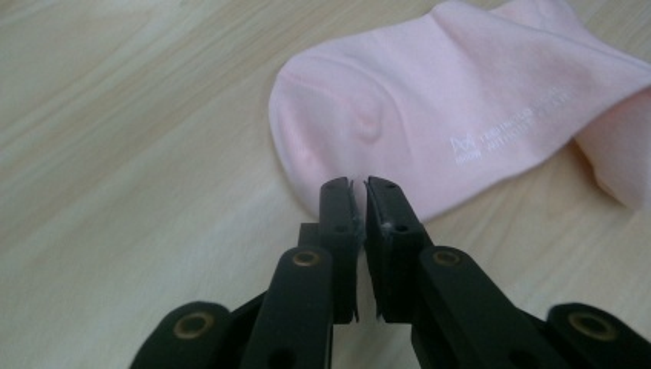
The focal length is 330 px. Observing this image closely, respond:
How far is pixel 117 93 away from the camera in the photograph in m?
0.122

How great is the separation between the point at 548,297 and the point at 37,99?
195 millimetres

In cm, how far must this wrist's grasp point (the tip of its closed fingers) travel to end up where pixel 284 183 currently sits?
2.5

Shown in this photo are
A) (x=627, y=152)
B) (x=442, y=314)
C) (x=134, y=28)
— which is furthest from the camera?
(x=134, y=28)

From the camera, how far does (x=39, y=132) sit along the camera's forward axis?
0.115 m

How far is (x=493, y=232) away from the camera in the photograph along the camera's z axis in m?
0.120

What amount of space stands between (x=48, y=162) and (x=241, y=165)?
0.065 m

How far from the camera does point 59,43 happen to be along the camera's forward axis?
0.126 m

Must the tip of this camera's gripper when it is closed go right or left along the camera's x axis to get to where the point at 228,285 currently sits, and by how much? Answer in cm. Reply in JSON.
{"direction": "left", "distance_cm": 4.1}

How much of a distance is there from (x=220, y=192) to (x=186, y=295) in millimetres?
35

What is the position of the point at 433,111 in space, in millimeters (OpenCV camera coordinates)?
(39, -26, 119)

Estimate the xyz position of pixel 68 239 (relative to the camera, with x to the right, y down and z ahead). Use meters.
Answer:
(-0.082, 0.018, 0.105)

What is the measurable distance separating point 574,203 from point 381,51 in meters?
0.095

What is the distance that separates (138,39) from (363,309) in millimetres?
132

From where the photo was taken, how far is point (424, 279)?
66mm

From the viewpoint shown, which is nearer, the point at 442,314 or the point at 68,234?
the point at 442,314

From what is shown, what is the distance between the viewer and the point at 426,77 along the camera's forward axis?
0.125 m

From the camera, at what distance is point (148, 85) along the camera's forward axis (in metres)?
0.125

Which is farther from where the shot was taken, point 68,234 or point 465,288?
point 68,234

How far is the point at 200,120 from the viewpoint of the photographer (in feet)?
0.401

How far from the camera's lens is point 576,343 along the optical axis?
0.052 meters

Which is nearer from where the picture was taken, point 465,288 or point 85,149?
point 465,288

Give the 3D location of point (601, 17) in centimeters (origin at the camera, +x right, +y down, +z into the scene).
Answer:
(13.5, -8.1, 16.0)

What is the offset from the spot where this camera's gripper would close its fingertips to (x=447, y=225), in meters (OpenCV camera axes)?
(0.032, 0.008, 0.003)

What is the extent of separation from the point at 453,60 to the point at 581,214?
0.251 ft

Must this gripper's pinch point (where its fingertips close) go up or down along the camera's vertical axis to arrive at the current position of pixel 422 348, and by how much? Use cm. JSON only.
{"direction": "down", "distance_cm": 2.8}

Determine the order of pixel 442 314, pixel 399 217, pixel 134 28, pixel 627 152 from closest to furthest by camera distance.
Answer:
pixel 442 314 < pixel 399 217 < pixel 627 152 < pixel 134 28
